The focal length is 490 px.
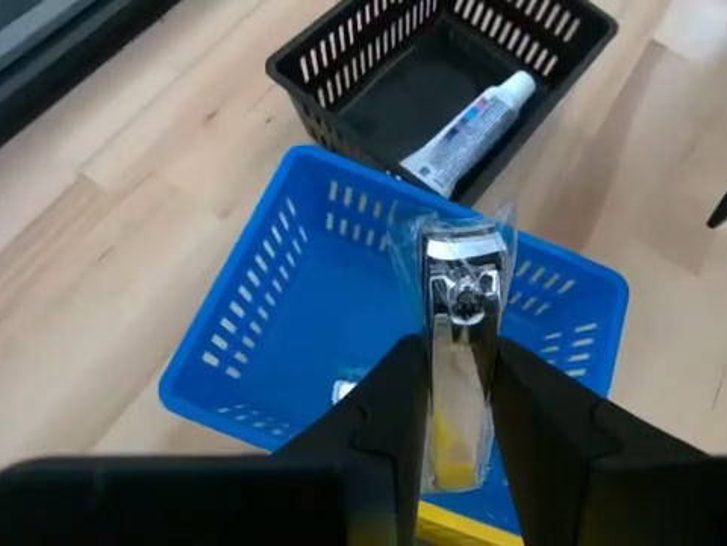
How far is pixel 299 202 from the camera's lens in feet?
0.716

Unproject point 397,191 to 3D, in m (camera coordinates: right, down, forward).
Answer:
(0.015, -0.033, 0.203)

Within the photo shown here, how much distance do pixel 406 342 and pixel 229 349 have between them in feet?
0.390

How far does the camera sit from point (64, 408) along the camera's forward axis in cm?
21.9

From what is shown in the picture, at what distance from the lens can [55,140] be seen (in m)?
0.260

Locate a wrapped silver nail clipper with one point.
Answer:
(459,296)

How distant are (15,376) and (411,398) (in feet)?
0.700

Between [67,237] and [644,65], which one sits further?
[644,65]

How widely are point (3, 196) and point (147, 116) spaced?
76 mm

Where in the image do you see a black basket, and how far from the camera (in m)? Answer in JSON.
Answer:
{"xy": [441, 69], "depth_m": 0.298}

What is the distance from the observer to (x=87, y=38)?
26.7cm

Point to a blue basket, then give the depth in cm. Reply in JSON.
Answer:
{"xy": [305, 328], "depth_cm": 23.5}

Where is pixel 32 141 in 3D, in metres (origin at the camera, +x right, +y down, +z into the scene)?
(-0.162, -0.064, 0.258)

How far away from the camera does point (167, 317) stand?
235 mm

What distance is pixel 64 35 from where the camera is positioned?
0.265 meters

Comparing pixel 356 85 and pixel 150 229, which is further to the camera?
pixel 356 85

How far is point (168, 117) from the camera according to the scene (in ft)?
0.884

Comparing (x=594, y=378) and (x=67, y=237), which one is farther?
(x=67, y=237)

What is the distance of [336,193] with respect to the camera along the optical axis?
0.719 ft
